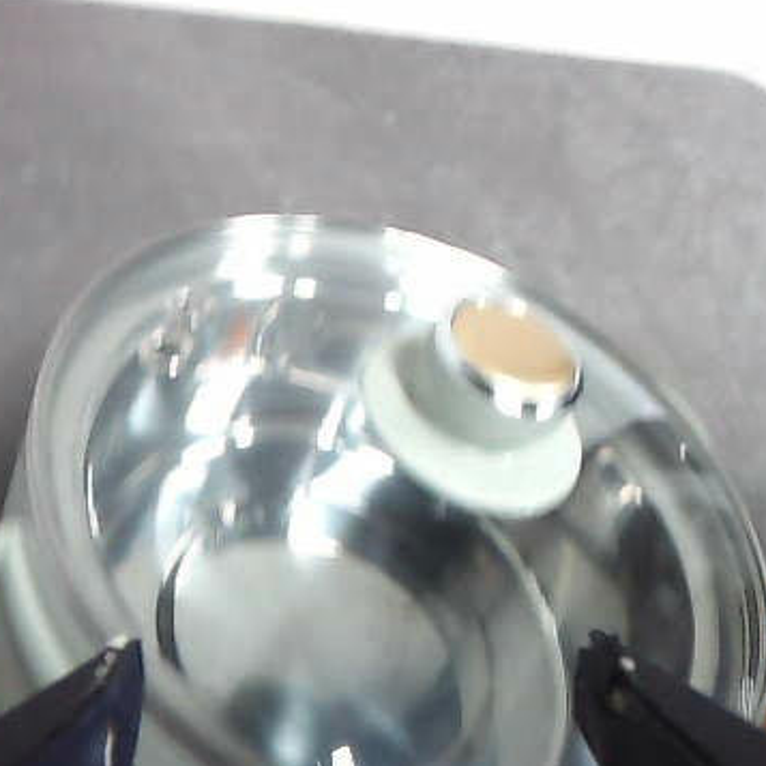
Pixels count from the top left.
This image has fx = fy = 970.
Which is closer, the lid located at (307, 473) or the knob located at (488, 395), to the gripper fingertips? the knob
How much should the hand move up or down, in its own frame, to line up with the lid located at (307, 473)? 7.2 cm down
